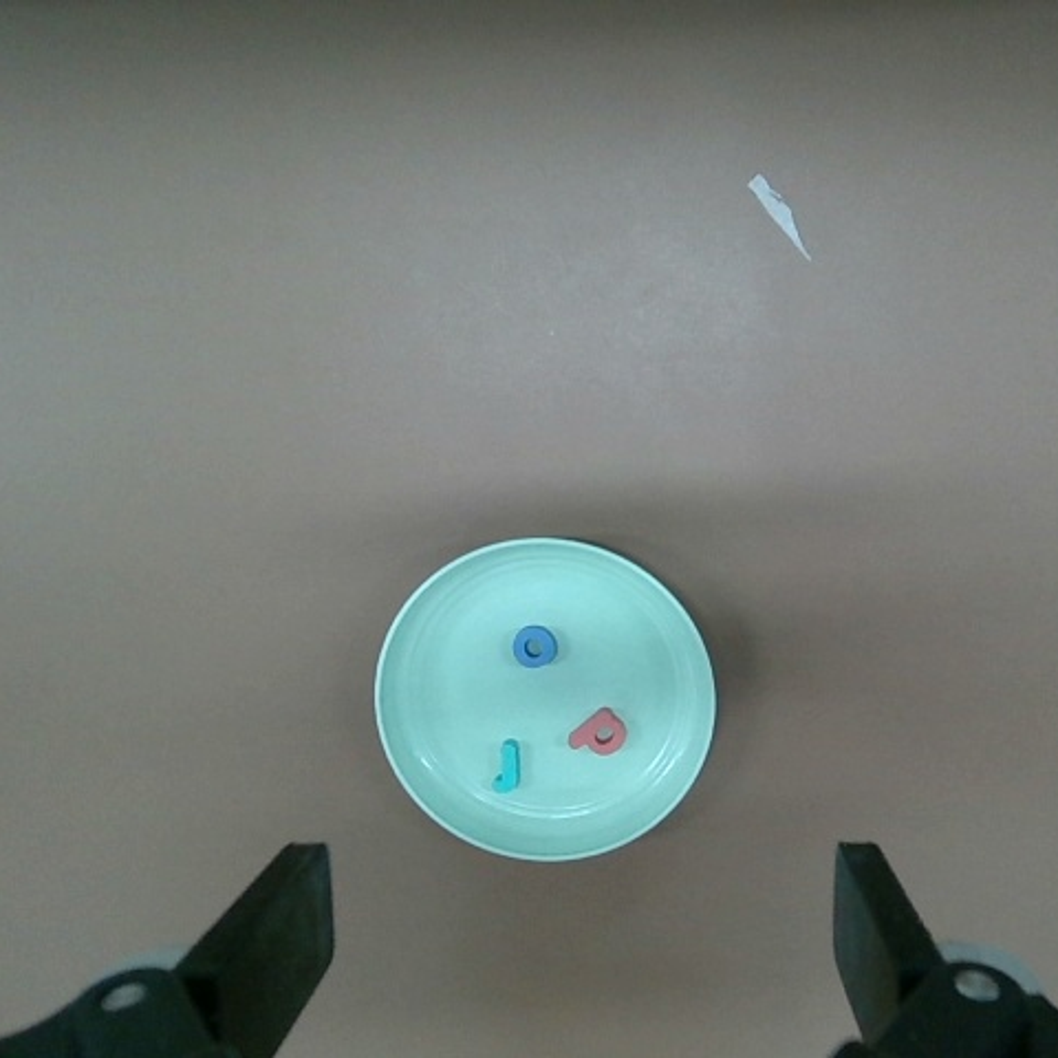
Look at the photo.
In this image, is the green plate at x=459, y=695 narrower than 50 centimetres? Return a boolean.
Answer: true
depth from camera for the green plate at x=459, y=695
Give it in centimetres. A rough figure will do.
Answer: 51
